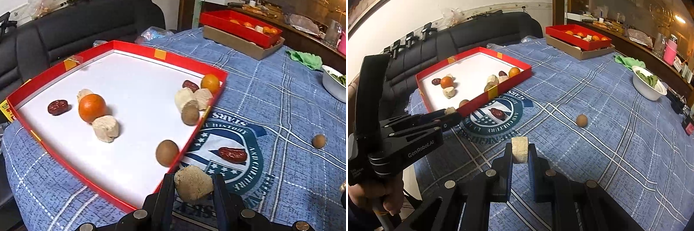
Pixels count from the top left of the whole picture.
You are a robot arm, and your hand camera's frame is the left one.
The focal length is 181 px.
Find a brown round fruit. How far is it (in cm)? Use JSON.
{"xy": [167, 153], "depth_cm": 16.7}
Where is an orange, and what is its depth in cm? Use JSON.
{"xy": [92, 107], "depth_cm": 17.6}
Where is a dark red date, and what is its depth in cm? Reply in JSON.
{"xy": [58, 107], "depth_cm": 18.4}
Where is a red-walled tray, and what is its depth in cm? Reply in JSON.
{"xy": [118, 202], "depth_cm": 12.3}
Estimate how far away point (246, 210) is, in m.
0.080
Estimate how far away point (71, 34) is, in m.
0.763
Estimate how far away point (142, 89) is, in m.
0.259
